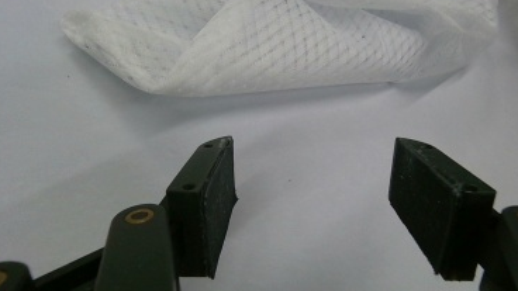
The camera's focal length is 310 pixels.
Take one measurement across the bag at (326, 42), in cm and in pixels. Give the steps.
Actual size ≈ 23.6 cm
Endpoints: (72, 42), (487, 42)
Apparent size = 487 − 72 = 415 px
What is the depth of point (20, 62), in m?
0.130
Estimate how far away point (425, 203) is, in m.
0.083
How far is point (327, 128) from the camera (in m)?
0.168
